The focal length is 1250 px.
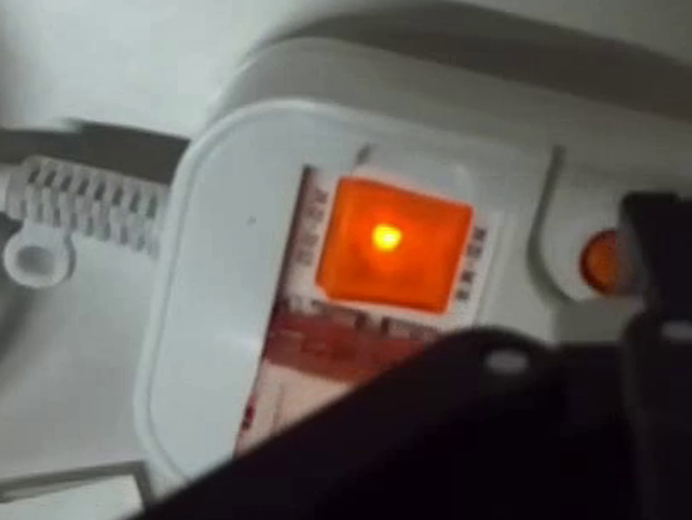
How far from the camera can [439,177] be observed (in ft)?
0.622

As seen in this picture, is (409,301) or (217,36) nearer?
(409,301)

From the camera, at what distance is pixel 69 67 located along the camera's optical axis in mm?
229

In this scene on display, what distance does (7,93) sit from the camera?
232mm

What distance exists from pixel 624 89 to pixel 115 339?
0.108 m

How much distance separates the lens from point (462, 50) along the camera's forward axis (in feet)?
0.723

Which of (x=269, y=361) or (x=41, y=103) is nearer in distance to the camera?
(x=269, y=361)

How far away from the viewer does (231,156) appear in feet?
0.620

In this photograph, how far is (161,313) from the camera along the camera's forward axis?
19.9cm

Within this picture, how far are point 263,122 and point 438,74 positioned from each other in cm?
3.5

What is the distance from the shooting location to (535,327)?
0.199 meters

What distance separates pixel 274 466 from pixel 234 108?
0.091m

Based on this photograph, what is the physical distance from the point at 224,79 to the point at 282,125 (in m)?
0.044

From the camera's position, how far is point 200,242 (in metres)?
0.194

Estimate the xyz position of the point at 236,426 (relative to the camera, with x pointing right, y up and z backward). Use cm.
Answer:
(-1.7, -2.6, -20.6)

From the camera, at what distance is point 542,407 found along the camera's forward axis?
0.390 ft

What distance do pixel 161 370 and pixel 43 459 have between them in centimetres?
7.1

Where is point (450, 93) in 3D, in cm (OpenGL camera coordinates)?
(1.7, 2.7, -19.8)

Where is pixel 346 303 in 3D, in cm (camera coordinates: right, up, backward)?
(0.0, -0.7, -20.1)
